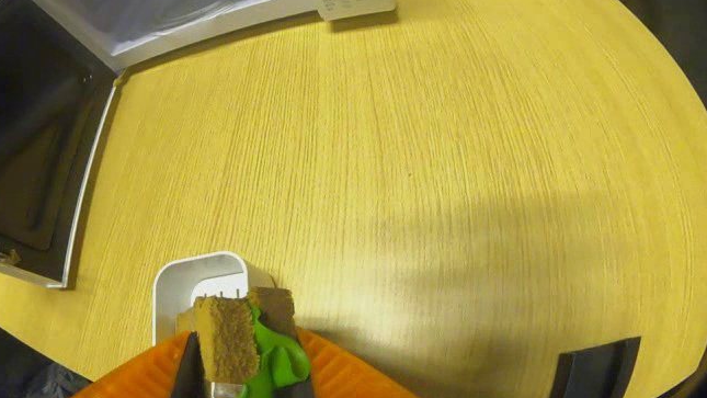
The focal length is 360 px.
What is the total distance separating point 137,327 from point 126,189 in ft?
0.539

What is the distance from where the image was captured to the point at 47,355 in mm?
230

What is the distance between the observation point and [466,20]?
12.44 inches

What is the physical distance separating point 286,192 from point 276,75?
0.149m

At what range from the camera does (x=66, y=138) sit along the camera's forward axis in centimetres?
28.9

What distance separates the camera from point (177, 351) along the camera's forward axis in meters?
0.106

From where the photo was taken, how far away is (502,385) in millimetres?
175

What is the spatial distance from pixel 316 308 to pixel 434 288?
2.99 inches

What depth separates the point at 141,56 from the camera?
14.65 inches

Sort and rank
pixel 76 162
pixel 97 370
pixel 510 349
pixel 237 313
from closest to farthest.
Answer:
pixel 237 313 → pixel 510 349 → pixel 97 370 → pixel 76 162

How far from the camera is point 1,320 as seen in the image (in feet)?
0.877

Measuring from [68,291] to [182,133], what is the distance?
0.225 metres

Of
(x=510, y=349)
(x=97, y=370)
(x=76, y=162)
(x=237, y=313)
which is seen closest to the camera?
(x=237, y=313)

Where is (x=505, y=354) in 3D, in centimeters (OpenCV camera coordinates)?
(10.0, 10.3, 18.4)

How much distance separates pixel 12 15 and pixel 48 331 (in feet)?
1.353

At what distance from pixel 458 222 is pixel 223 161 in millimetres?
199

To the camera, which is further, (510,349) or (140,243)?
(140,243)

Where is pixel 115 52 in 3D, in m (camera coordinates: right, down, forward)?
(-0.302, -0.233, 0.364)

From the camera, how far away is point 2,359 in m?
0.601

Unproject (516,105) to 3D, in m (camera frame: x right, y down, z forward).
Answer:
(0.136, -0.081, 0.259)

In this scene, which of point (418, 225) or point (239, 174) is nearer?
point (418, 225)

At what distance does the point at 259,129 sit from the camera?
0.299m

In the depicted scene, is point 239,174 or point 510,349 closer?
point 510,349
